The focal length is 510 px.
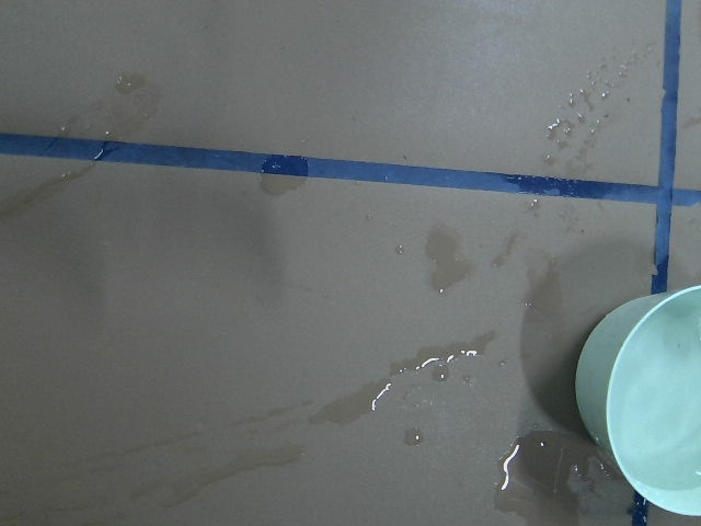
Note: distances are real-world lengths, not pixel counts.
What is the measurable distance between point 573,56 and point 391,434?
23.2cm

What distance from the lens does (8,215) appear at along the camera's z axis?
239mm

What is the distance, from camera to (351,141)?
0.265 meters

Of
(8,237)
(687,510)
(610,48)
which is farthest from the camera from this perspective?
(610,48)

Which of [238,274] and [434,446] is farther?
[434,446]

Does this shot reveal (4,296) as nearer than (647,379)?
Yes

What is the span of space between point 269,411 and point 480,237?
0.478 feet

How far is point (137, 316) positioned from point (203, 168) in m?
0.080

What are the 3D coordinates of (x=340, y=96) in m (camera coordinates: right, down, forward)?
(-0.006, -0.087, 0.263)

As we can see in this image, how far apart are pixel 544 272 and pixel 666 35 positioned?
156 mm

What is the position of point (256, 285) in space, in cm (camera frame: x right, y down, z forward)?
(-4.8, 1.0, 26.0)

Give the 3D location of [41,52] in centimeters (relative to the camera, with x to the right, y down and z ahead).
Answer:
(-14.6, -10.1, 23.9)

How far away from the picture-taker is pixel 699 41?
29.8cm

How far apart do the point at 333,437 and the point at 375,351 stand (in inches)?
1.99

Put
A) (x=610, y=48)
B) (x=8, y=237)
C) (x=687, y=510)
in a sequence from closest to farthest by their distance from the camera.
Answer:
(x=8, y=237), (x=687, y=510), (x=610, y=48)

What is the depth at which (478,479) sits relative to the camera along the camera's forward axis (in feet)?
0.933

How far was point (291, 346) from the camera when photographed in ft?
0.867

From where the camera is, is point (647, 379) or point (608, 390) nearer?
point (608, 390)

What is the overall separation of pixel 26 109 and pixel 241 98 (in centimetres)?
10.0

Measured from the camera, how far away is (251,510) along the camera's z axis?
26.4 cm

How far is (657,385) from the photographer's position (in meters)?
0.289

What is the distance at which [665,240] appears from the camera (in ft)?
0.979

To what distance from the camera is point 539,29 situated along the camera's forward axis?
0.280 meters
